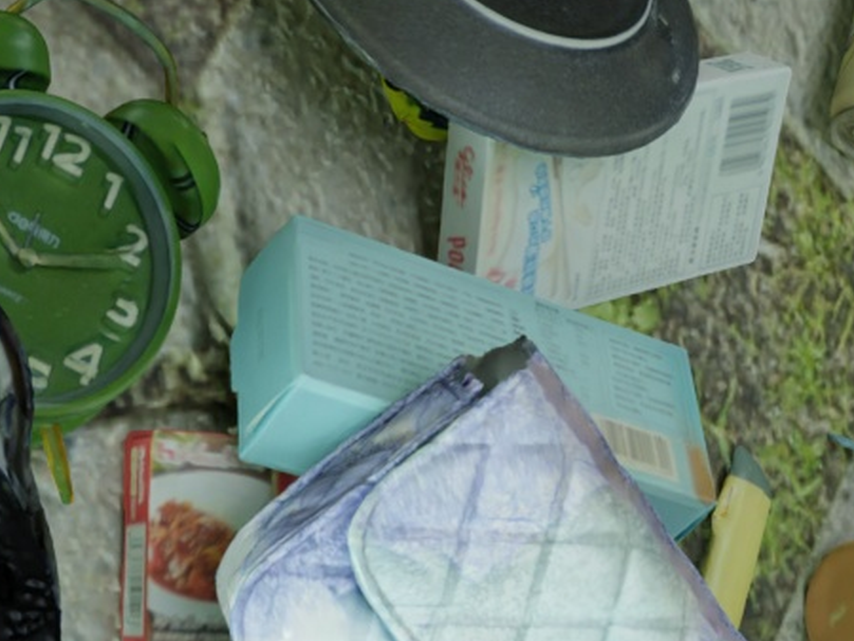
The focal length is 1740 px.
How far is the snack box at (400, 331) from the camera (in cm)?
62.2
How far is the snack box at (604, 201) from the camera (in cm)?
67.7
